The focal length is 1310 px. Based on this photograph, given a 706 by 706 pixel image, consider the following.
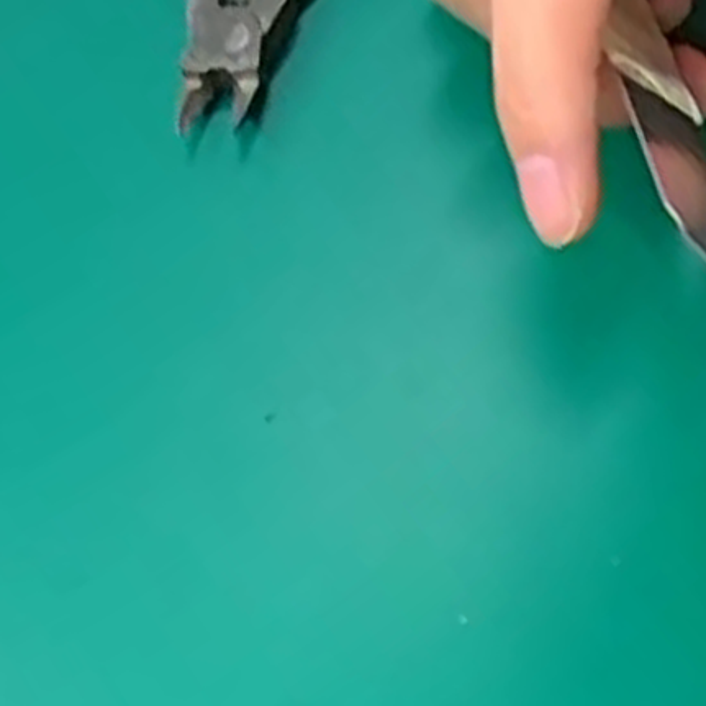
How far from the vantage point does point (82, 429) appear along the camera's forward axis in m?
0.41

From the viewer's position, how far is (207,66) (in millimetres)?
222

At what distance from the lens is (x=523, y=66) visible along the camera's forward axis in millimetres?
166

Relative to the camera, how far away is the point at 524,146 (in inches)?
6.71

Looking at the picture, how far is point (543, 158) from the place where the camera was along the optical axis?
169 mm

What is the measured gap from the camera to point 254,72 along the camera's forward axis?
0.22 meters

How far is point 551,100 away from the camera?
165mm
